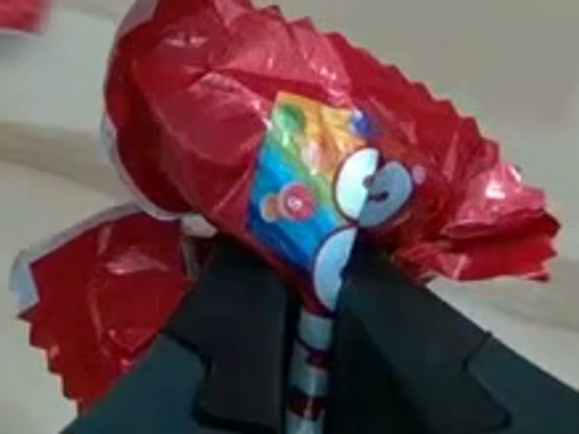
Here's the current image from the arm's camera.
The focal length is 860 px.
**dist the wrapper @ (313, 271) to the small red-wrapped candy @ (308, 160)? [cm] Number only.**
1.2

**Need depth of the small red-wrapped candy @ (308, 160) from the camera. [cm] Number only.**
9.4

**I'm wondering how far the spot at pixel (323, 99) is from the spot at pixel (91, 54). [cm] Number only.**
19.5

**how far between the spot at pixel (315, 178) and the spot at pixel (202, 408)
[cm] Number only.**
3.6

